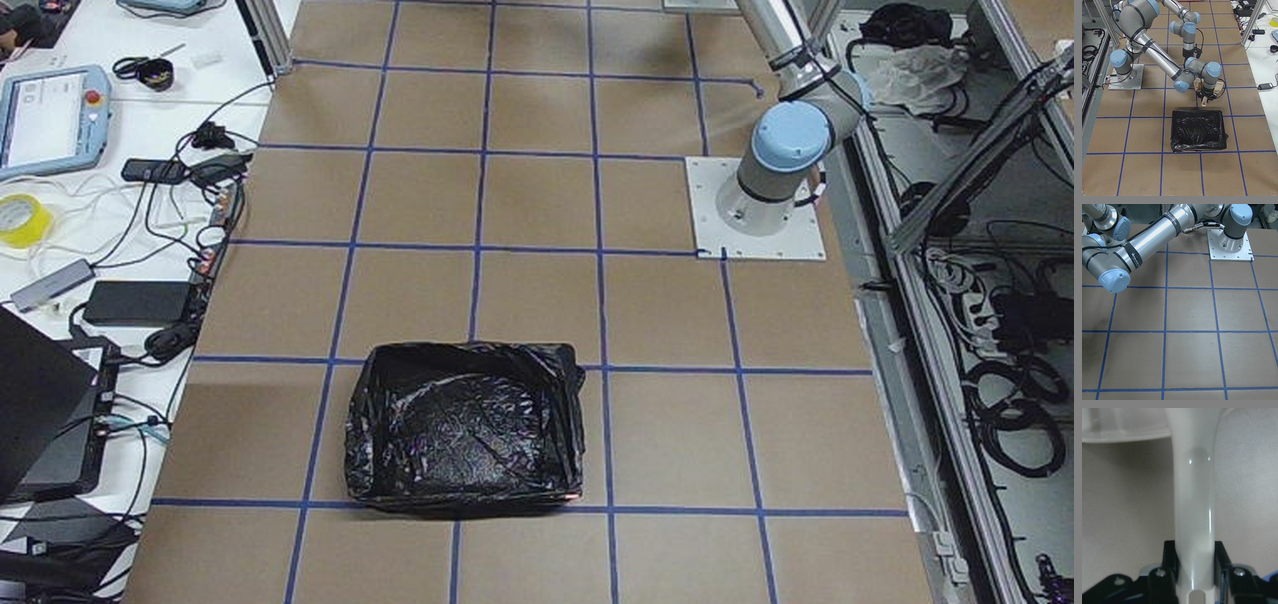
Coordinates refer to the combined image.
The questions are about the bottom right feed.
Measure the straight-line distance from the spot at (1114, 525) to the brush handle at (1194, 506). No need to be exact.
13 cm.
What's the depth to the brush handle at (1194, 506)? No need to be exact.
14 cm.
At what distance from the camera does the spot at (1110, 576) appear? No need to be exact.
11 cm.
